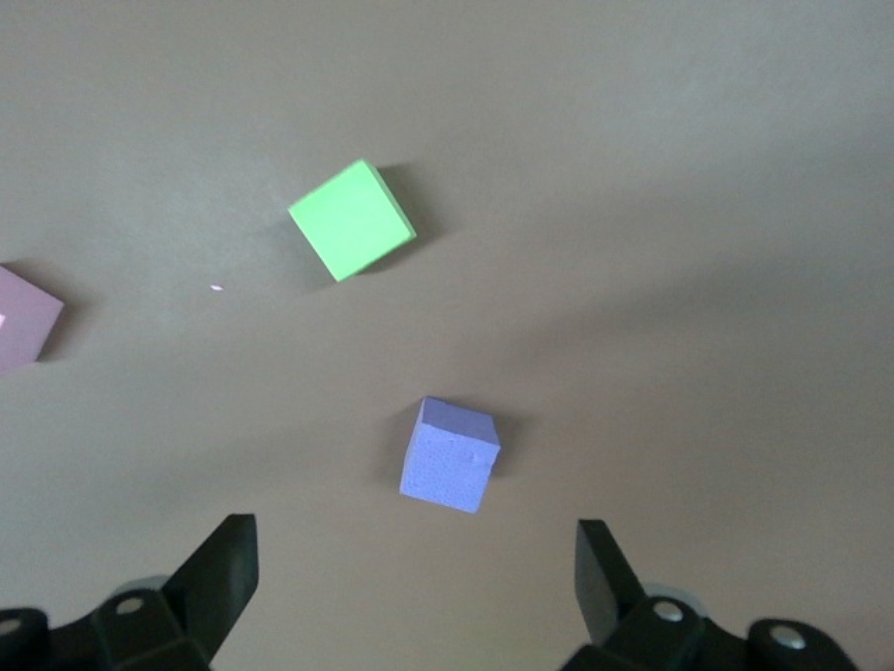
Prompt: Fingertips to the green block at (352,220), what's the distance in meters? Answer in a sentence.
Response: The green block at (352,220) is located 0.249 meters from the end effector's fingertips.

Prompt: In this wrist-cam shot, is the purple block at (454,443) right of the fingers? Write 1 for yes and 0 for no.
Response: 1

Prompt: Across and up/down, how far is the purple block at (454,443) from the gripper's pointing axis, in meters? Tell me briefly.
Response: Shift 0.012 meters right and 0.033 meters down.

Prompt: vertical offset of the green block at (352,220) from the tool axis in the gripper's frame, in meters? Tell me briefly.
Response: Move the gripper 0.125 meters up.

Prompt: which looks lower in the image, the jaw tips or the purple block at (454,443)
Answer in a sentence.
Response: The jaw tips are lower in the image.

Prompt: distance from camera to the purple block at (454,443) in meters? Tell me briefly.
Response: The purple block at (454,443) sits 0.396 meters from the camera.

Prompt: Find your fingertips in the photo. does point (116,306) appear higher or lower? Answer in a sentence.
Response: Point (116,306) is higher in the photo.

